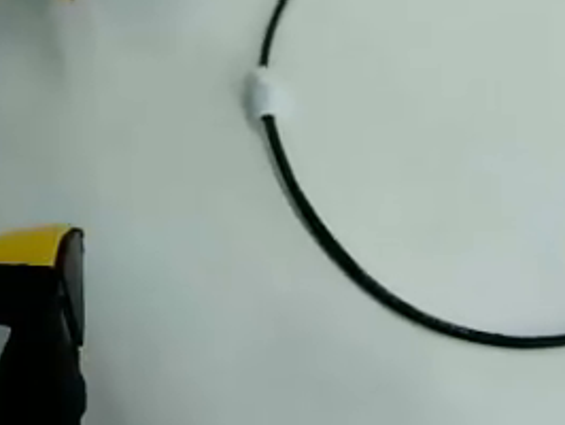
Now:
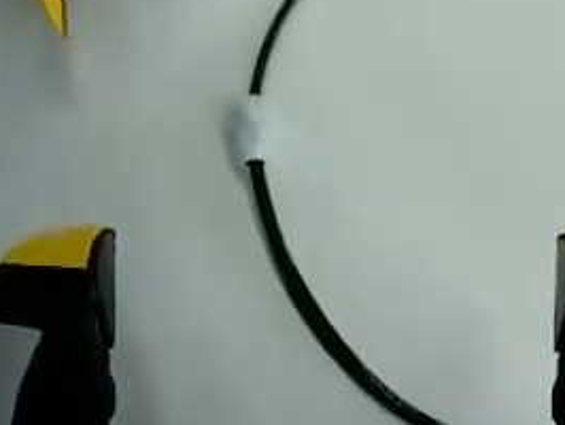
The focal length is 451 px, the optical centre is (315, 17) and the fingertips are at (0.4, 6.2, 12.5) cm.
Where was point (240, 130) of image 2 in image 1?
[254, 92]
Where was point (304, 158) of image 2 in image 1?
[306, 116]
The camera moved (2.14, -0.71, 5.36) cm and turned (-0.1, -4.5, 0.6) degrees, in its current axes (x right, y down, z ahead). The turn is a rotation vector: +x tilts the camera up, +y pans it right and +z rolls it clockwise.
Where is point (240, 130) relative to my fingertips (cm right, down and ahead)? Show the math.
In image 1: (254, 92)
Lens distortion: small
Without the rotation = (254, 92) rotated by (0.1, 4.5, -0.6) degrees = (291, 91)
Shift in x = 291 - 240 = 51 px
Pixels from centre = 291 - 315 = -24 px
Depth = (focal length * move right - pixels from centre * move ahead) / shift = (451 * 2.14 - (-24) * 5.36) / 51 = (965.14 - (-128.64)) / 51 = 1093.78 / 51 = 21.4 cm
Right of the camera ≈ -3.7 cm
Down from the camera ≈ 5.5 cm
From the fingertips = (right, down, depth) - fingertips = (-3.7, 5.5, 21.4) - (0.4, 6.2, 12.5) = (-4.1, -0.7, 8.9) cm
Between the fingers? no
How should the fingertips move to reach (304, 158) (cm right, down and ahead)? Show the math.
In image 1: (306, 116)
Lens distortion: small
Without the rotation = (306, 116) rotated by (0.1, 4.5, -0.6) degrees = (342, 115)
Shift in y = 115 - 158 = -43 px
Pixels from centre = 115 - 17 = 98 px
Depth = (focal length * move down - pixels from centre * move ahead) / shift = (451 * (-0.71) - 98 * 5.36) / (-43) = (-320.21 - 525.28) / (-43) = -845.49 / (-43) = 19.7 cm
Right of the camera ≈ -0.5 cm
Down from the camera ≈ 6.4 cm
From the fingertips = (right, down, depth) - fingertips = (-0.5, 6.4, 19.7) - (0.4, 6.2, 12.5) = (-0.9, 0.2, 7.2) cm
Between the fingers? no
